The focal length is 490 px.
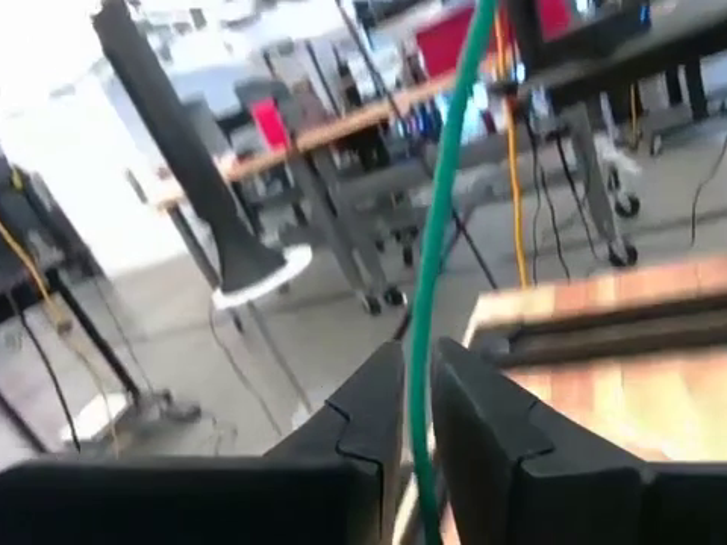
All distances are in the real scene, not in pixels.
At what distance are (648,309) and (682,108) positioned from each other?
3220mm

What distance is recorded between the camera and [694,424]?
374mm

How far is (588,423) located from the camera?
422 mm

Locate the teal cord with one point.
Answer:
(412, 417)

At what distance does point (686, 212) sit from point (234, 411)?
2243 millimetres

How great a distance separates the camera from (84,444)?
2.356 meters

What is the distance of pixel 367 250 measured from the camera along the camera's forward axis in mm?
2609

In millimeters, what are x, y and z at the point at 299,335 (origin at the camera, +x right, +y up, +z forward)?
(-371, -364, 2858)

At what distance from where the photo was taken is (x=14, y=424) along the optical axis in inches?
89.77

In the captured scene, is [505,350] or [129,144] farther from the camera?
[129,144]

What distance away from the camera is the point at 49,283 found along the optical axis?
90.93 inches

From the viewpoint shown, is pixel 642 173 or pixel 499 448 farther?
pixel 642 173

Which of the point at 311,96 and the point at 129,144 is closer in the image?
the point at 311,96

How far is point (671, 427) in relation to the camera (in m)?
0.380

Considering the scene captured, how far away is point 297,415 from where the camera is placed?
81.82 inches

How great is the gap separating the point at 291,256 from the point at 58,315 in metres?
1.581

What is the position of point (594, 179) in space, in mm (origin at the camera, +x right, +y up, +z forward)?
(887, 358, 1860)

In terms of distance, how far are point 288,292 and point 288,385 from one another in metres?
1.371
